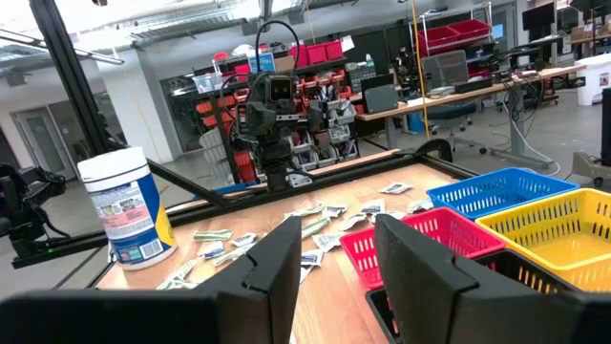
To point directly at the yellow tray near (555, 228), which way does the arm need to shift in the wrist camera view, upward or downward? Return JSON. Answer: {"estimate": "down"}
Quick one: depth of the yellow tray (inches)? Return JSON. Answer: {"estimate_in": 14.8}
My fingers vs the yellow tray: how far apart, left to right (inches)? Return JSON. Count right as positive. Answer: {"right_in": 11.6}
